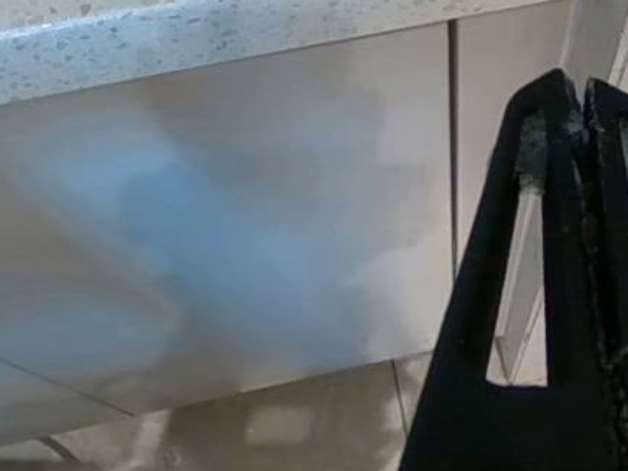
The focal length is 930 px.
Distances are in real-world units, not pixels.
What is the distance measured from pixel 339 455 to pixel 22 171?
0.727 meters

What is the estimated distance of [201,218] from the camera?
547mm

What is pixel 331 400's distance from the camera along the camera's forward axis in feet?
3.651

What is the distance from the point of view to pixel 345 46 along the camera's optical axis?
0.370 metres

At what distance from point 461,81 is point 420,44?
47mm

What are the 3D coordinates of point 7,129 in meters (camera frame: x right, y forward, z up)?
(-0.123, 0.408, 0.045)

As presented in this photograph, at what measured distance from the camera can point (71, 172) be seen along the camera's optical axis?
460 millimetres

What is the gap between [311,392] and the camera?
1.118m

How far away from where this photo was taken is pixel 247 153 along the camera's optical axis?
0.466 m

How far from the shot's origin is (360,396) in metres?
1.109

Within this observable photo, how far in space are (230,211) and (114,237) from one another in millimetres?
65

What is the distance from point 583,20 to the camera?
37.1 cm

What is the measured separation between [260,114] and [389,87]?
5.9 centimetres

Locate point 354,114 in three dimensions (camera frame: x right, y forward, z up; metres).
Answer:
(0.019, 0.440, 0.057)

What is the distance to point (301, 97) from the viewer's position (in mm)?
417

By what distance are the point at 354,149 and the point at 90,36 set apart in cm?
18.8

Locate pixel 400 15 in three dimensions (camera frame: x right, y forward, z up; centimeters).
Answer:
(3.0, 32.6, 7.8)

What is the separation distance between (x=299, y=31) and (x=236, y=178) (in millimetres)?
177
